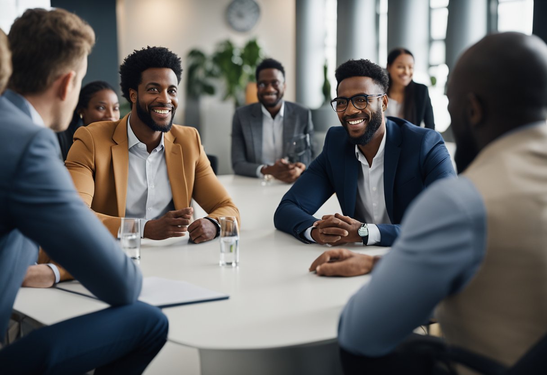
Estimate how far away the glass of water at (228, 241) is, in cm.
176.5
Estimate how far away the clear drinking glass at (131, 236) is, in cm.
181.4
